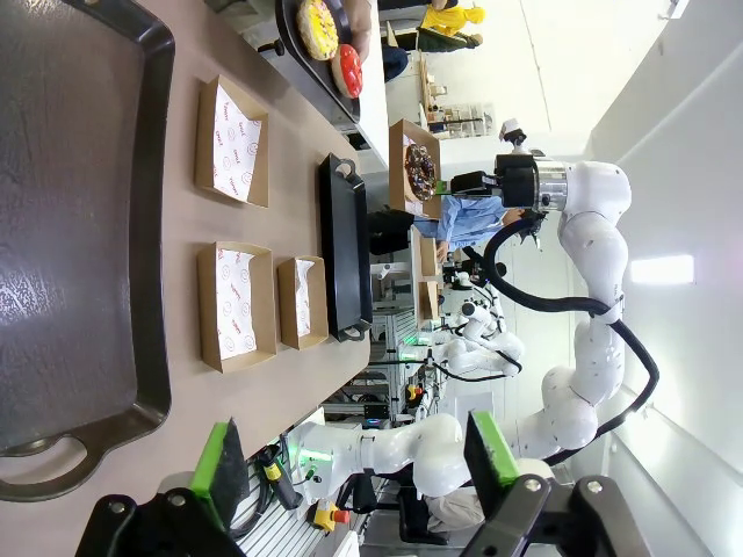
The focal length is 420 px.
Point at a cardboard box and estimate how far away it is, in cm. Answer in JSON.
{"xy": [261, 263], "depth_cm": 56.3}
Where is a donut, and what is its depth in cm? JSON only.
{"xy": [346, 63], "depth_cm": 61.2}
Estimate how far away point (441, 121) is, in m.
4.426
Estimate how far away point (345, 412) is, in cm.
249.3
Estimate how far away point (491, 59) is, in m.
4.289
